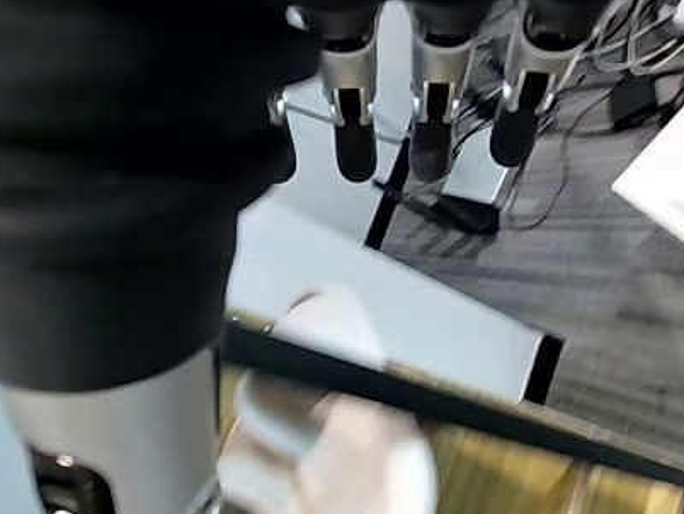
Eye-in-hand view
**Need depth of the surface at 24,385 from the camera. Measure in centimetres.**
6.1 cm

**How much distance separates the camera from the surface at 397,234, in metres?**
1.285 m

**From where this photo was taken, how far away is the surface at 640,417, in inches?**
27.4 in

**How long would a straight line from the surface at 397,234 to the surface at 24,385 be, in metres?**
1.237 m

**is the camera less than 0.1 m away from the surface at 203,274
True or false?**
True

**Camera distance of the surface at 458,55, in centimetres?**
14.6 cm

